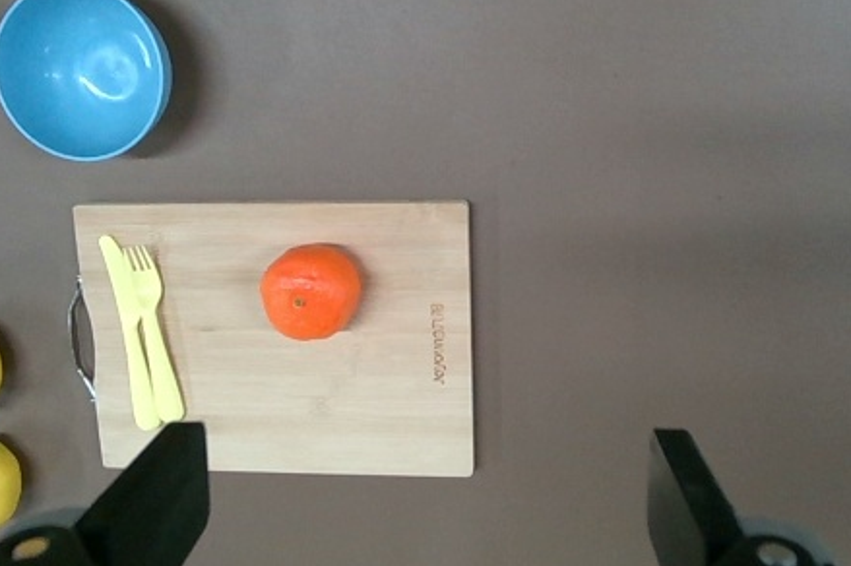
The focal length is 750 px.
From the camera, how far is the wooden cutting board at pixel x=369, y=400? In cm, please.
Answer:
63.5 cm
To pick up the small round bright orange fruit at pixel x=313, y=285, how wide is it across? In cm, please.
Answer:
7.6 cm
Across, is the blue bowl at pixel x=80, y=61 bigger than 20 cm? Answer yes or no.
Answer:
no
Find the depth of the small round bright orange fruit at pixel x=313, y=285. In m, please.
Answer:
0.561 m
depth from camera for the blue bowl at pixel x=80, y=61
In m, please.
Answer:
0.597 m
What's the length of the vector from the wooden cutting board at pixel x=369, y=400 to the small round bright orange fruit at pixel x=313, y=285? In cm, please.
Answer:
13.3 cm
